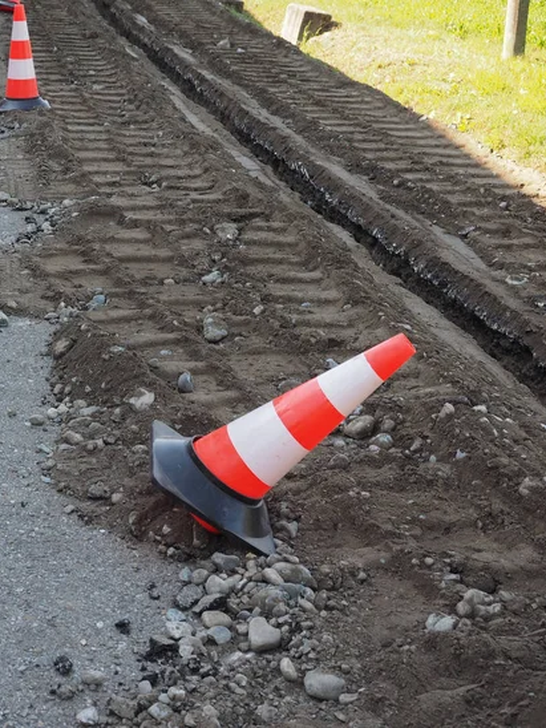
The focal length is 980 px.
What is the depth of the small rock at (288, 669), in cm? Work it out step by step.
Endpoints: (283, 657), (293, 682)
Actual size ≈ 7.3 cm
Size in pixels = √((293 - 283)² + (682 - 657)²) = 27 px
Distance = focal length · actual size / size in pixels = 980 · 7.3 / 27 = 265.0 cm
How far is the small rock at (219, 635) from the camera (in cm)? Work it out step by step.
Endpoints: (207, 635), (231, 635)
Actual size ≈ 7.1 cm
Size in pixels = 231 - 207 = 24 px
Distance = focal length · actual size / size in pixels = 980 · 7.1 / 24 = 289.9 cm
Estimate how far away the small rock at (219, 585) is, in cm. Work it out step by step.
Endpoints: (204, 583), (237, 584)
Actual size ≈ 10.1 cm
Size in pixels = √((237 - 204)² + (584 - 583)²) = 33 px
Distance = focal length · actual size / size in pixels = 980 · 10.1 / 33 = 299.9 cm
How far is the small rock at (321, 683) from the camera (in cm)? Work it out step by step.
Endpoints: (303, 685), (345, 685)
Actual size ≈ 11.4 cm
Size in pixels = 345 - 303 = 42 px
Distance = focal length · actual size / size in pixels = 980 · 11.4 / 42 = 266.0 cm
